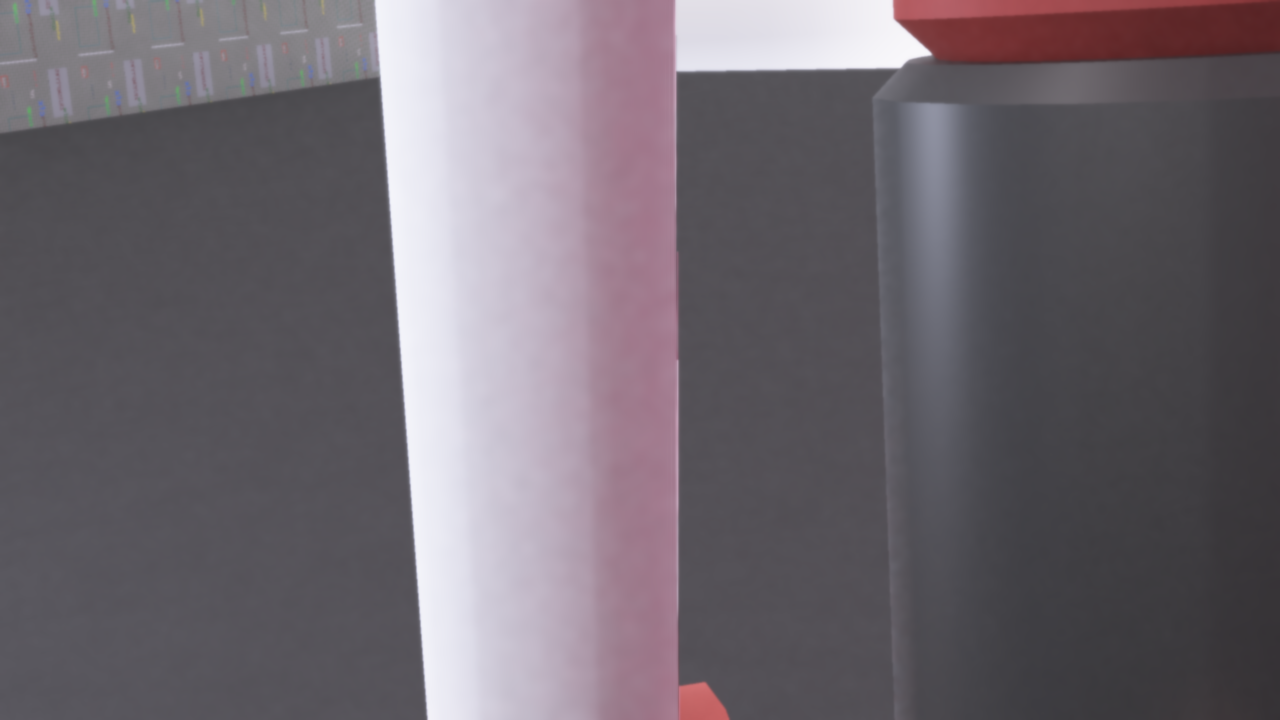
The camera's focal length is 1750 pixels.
Prompt: Which sits further from the lens, the spot at <155, 175> or the spot at <377, 293>?
Response: spot at <155, 175>

Prompt: I want to know how far the spot at <1035, 14> is from the camera. (Unit: inches) Leave out the unit.
Response: 4.2

Prompt: Compared with the spot at <870, 194>, is the spot at <1238, 409> closer to the camera?
Response: Yes.

Prompt: The spot at <572, 102> vs the spot at <1034, 651>, which is nearer the lens?
Response: spot at <1034, 651>

Prompt: distance the spot at <572, 102> and the spot at <155, 175>
(Unit: inches) Leave out the unit.
Response: 127.0

